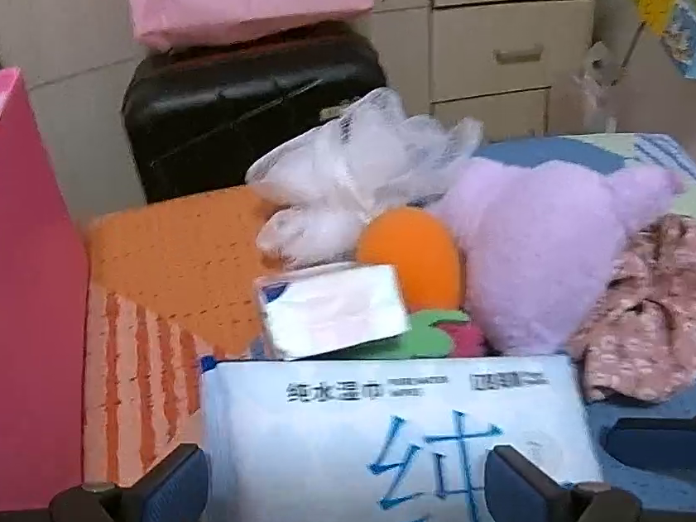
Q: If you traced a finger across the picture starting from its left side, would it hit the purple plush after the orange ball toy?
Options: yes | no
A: yes
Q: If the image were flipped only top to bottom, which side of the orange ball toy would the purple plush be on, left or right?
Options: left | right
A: right
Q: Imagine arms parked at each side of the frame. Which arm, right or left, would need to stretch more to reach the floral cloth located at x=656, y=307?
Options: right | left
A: left
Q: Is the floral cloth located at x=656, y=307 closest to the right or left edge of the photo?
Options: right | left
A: right
